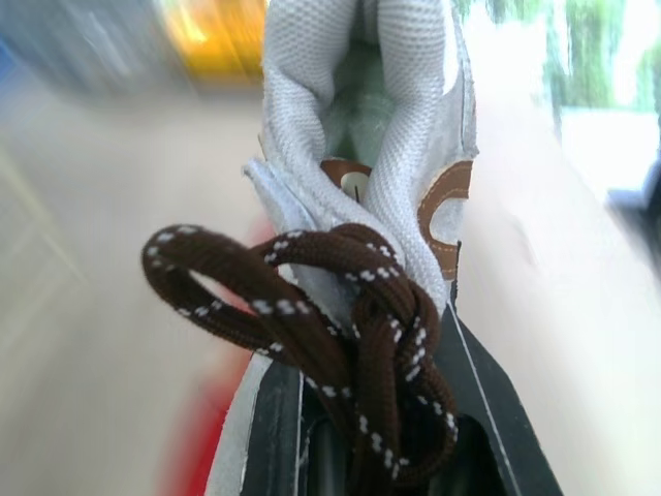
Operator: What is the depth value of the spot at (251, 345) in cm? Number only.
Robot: 6.2
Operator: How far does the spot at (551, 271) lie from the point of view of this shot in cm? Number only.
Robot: 25.0
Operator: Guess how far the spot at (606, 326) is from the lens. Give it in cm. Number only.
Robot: 22.6
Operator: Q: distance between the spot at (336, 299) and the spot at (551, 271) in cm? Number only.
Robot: 23.3
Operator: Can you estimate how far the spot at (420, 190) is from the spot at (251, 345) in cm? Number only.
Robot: 4.3
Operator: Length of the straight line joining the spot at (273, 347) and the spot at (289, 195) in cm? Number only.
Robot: 2.5
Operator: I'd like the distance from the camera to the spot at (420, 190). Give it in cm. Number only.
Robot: 7.9
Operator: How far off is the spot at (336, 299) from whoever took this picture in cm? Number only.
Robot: 6.2
